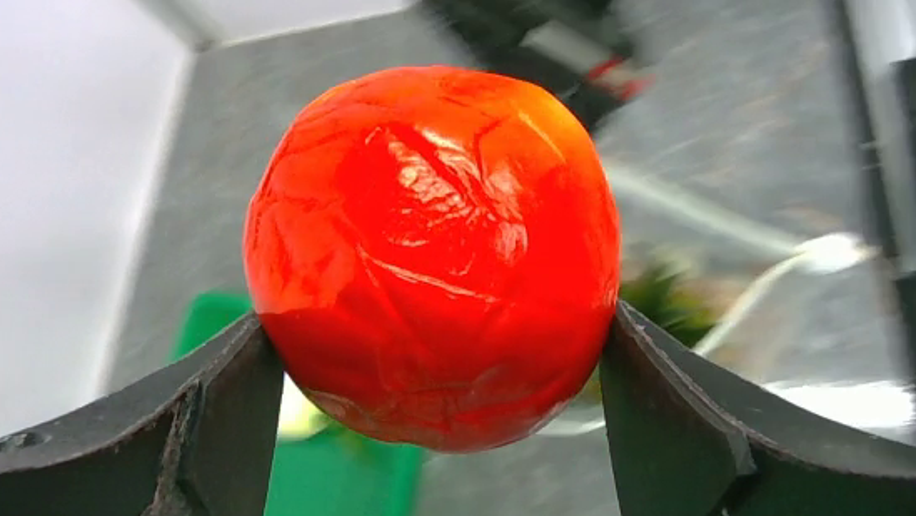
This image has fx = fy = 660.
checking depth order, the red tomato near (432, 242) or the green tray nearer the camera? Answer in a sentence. Of the two, the red tomato near (432, 242) and the green tray, the one nearest the camera is the red tomato.
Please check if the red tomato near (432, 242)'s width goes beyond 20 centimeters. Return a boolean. false
